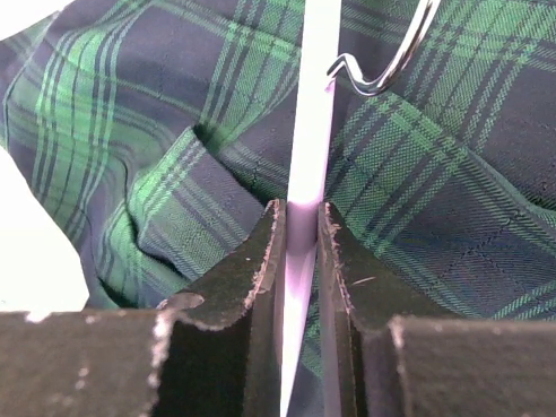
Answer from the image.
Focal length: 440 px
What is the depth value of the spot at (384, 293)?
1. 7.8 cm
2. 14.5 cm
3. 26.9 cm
1
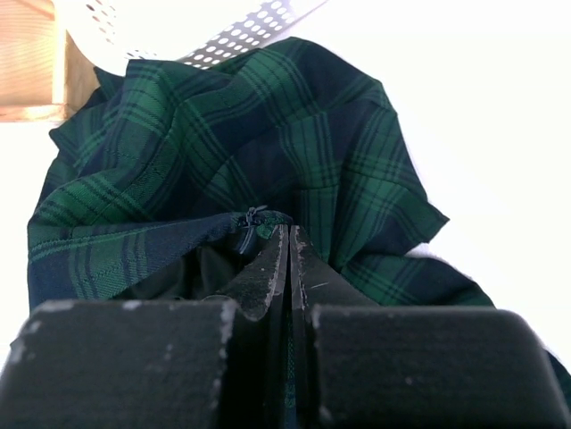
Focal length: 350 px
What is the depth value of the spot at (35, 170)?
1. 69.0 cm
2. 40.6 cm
2
